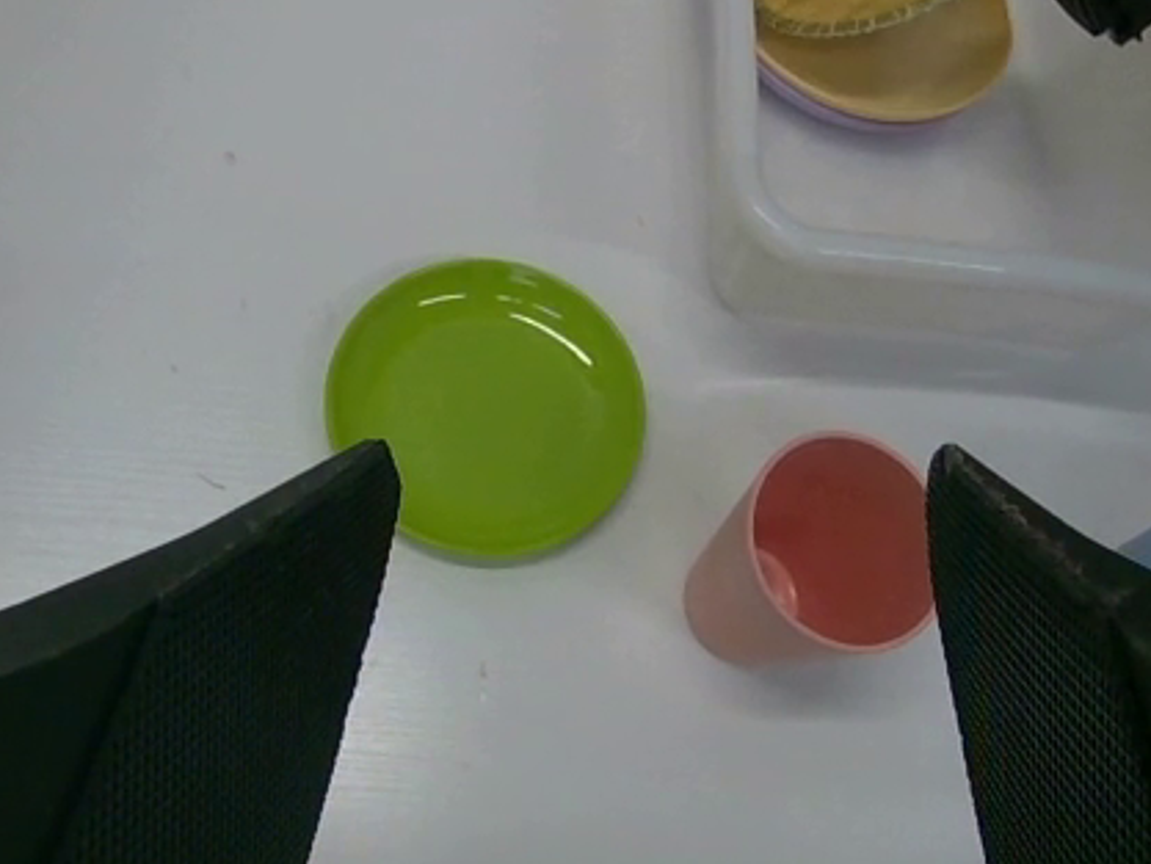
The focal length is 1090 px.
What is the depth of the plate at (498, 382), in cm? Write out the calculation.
True size ≈ 15.3 cm
Edges: (389, 284), (591, 526)
Size in pixels = √((591 - 389)² + (526 - 284)²) = 315 px
Depth = focal length × true size / size in pixels = 1090 × 15.3 / 315 = 52.9 cm
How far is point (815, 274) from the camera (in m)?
0.520
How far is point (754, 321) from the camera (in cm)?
59.8
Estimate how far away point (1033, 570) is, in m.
0.100
